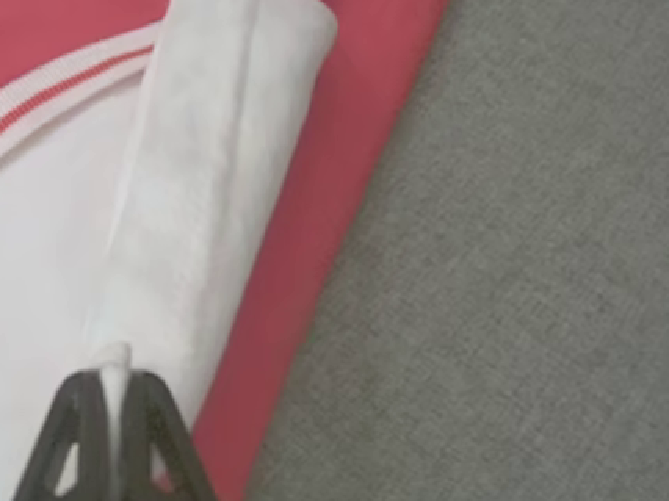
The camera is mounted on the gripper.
camera proximity the spot at column 63, row 194 vs the spot at column 444, row 252	the spot at column 63, row 194
camera proximity the spot at column 516, row 448 vs the spot at column 248, row 243	the spot at column 248, row 243
the spot at column 420, row 482 camera depth	163 mm
the spot at column 492, row 379 distance from the spot at column 63, row 194	100 mm
the spot at column 326, row 301 ↔ the spot at column 248, row 243 distance	48 mm
the spot at column 492, row 379 camera range	179 mm
